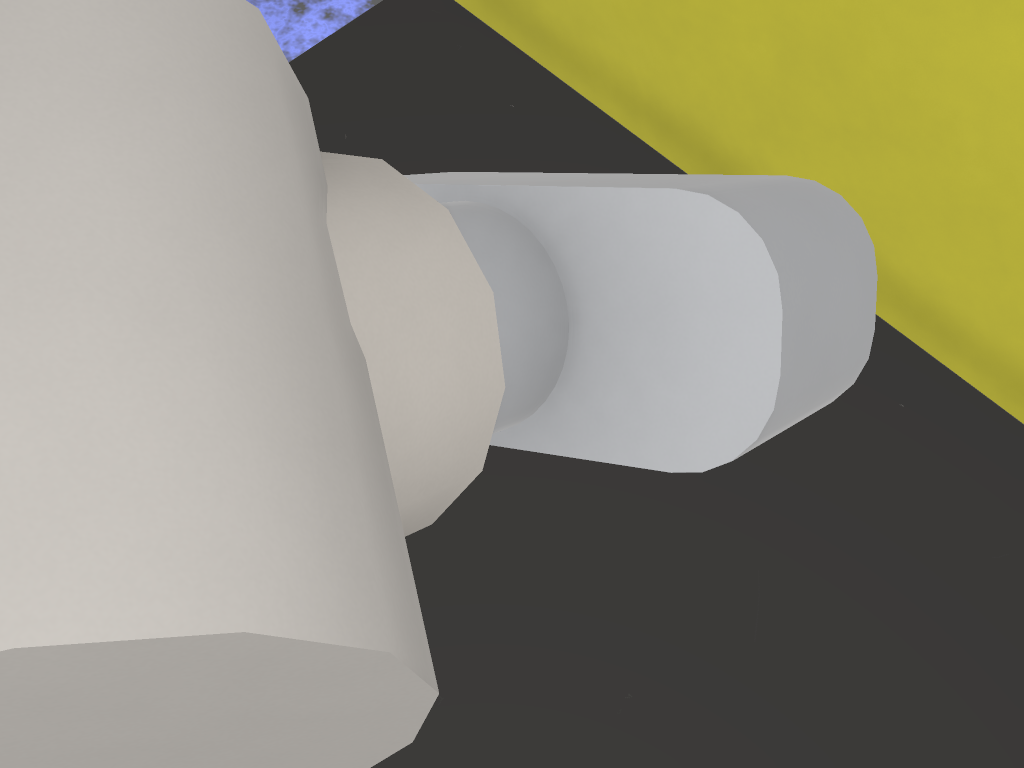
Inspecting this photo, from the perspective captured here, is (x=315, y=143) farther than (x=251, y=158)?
Yes

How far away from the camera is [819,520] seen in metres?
0.776

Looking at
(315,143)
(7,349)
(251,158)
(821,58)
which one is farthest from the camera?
(821,58)

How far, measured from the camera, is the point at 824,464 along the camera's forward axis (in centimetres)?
79.6

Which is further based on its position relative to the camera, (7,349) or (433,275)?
(433,275)

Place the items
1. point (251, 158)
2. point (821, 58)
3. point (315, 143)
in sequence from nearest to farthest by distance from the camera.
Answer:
point (251, 158) → point (315, 143) → point (821, 58)

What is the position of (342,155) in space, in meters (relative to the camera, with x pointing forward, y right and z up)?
(0.229, -0.032, 0.043)

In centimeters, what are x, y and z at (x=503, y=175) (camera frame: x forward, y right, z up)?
(32.1, -0.2, 5.4)

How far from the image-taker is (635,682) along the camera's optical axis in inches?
28.43

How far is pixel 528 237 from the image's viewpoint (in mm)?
261

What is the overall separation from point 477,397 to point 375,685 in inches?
2.78

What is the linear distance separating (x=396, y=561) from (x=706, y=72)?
0.768 meters

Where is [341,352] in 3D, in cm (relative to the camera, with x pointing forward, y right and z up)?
(17.3, -2.4, 0.4)

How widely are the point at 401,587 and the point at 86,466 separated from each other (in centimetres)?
4.8

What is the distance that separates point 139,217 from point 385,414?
5.6 centimetres

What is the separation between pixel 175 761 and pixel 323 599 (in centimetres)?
4.0

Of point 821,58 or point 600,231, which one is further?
point 821,58

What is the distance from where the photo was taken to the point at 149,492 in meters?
0.131

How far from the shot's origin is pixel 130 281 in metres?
0.145

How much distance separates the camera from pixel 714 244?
24.5 centimetres

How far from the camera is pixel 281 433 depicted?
0.148 m

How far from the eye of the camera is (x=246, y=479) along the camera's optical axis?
13.9cm
